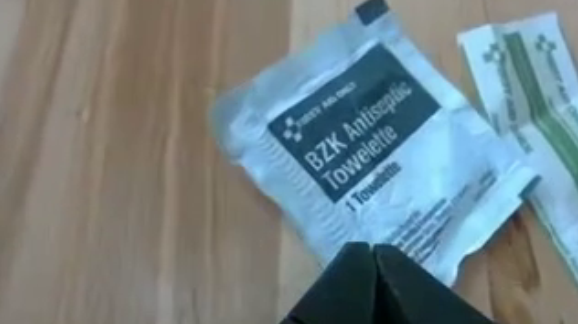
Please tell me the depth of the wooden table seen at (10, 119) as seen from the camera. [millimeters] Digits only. 104
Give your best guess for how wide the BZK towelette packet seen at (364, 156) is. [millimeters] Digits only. 56
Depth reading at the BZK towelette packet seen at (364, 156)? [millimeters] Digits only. 122
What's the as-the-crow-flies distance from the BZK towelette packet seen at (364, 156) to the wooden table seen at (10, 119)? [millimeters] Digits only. 66
